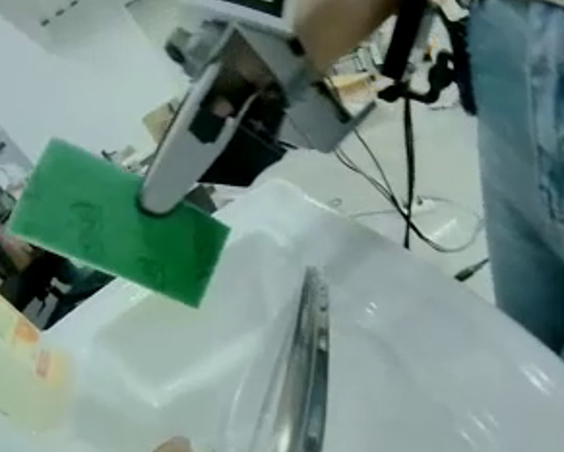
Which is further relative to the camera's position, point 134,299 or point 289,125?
point 134,299

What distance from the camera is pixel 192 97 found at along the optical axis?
0.179 m

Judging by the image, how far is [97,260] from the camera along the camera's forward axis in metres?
0.167

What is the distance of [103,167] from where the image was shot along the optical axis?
0.599ft

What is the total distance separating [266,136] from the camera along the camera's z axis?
0.224m

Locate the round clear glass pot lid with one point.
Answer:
(291, 398)

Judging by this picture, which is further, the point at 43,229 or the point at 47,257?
the point at 47,257

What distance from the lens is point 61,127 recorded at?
9.606 ft

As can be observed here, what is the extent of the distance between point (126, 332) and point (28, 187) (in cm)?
27.6

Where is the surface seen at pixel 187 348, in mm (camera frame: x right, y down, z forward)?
(-136, 174, 382)

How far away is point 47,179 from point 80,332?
0.960 ft

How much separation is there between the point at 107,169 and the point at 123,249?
5.7 cm

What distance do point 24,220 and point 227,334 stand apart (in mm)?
309

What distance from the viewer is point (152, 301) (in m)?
0.363

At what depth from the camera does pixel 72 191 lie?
0.167 metres

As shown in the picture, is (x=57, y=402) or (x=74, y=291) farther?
(x=74, y=291)

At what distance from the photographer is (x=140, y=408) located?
33.3cm

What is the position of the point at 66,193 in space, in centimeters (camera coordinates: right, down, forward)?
(-13.6, -3.0, 16.5)
